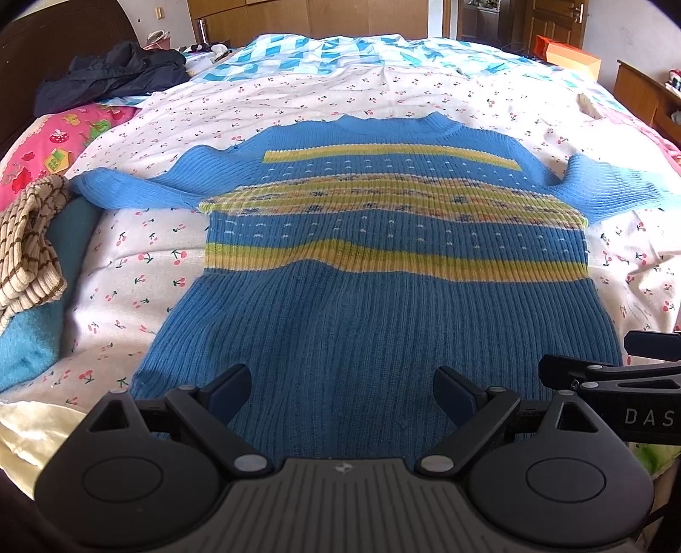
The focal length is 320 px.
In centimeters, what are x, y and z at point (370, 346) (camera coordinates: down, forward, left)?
(2.9, 18.2, -1.6)

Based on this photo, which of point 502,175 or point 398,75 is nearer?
point 502,175

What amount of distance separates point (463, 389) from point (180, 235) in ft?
0.869

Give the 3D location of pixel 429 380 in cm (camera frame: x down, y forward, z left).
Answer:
(4.8, 17.0, -4.9)

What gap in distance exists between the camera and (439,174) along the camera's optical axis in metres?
0.288

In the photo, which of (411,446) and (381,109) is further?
(381,109)

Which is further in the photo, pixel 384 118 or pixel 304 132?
pixel 384 118

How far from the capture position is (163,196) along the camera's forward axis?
0.278 meters

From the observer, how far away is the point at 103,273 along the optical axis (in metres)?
0.238

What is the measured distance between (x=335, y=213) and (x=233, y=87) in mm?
518

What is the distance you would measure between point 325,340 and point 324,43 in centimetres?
106.6

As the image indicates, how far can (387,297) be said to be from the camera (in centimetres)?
20.5

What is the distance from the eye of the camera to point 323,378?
6.45 inches

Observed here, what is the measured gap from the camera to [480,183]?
0.915 ft

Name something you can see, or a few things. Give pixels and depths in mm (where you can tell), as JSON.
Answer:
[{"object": "small blue knit sweater", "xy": [382, 306], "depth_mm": 200}, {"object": "checked beige garment", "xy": [30, 238]}, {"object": "orange box", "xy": [570, 55]}, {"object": "dark jacket", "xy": [110, 72]}, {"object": "teal cloth", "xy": [30, 336]}]

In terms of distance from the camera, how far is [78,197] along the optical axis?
28.8cm

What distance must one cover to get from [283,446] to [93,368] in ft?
0.481

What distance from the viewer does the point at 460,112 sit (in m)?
0.405
